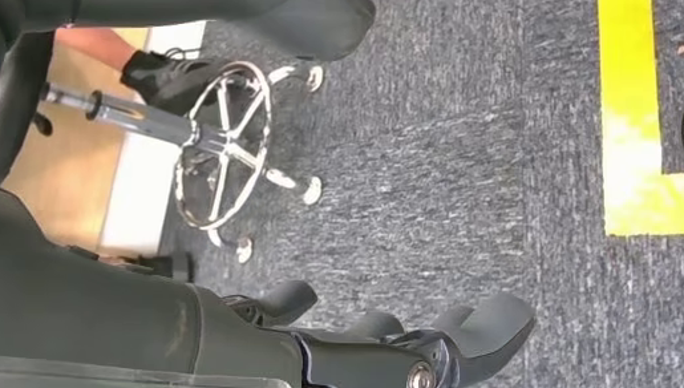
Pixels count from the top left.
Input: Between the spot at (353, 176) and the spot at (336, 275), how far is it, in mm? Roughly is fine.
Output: Somewhere around 167 mm.
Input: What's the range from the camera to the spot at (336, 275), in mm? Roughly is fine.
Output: It's about 949 mm away.
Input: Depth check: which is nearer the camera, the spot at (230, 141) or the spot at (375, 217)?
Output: The spot at (375, 217) is nearer.
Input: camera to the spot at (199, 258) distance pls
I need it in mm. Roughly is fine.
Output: About 1301 mm from the camera.
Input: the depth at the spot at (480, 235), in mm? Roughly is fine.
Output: Roughly 746 mm from the viewpoint.
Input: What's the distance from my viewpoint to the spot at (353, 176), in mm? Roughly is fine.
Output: Estimated at 963 mm.
